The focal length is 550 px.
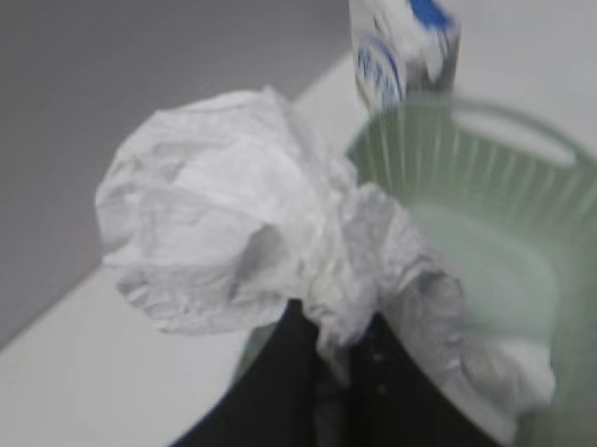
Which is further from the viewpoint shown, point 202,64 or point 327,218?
point 202,64

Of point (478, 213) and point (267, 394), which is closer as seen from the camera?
point (267, 394)

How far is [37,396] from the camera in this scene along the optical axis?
381mm

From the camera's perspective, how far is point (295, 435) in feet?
0.237

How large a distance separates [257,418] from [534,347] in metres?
0.313

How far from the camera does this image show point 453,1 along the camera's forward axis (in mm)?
510

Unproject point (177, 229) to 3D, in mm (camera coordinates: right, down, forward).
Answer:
(-25, 1, 115)

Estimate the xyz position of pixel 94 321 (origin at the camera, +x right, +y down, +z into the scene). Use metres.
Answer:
(-0.143, 0.068, 0.402)

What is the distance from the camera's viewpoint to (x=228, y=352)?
38.0 centimetres

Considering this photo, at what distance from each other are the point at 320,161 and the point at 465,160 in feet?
0.916

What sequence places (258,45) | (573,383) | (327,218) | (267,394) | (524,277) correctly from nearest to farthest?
(267,394) → (327,218) → (573,383) → (524,277) → (258,45)

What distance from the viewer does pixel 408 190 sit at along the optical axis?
15.64 inches

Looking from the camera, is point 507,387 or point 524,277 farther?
point 524,277

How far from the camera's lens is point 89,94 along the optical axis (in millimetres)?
345

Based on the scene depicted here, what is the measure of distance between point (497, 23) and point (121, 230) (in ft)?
1.539

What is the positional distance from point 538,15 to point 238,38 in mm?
277

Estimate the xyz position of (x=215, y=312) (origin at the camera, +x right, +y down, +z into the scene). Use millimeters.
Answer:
(-18, 19, 124)

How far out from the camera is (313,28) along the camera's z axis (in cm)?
46.5

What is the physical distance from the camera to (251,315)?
12.3 cm

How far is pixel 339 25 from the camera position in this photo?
1.602 ft

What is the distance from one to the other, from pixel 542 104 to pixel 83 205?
0.359 m

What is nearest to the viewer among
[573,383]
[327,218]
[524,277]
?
[327,218]

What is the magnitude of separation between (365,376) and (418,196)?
32.3 cm
